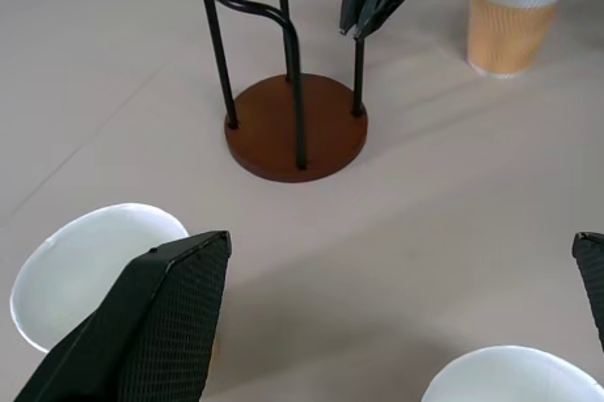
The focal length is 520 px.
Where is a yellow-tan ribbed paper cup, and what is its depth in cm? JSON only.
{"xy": [510, 29], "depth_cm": 37.8}
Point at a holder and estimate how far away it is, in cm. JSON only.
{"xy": [312, 147], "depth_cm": 35.9}
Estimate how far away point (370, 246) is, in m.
0.317
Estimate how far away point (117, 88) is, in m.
0.425
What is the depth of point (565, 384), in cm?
18.0
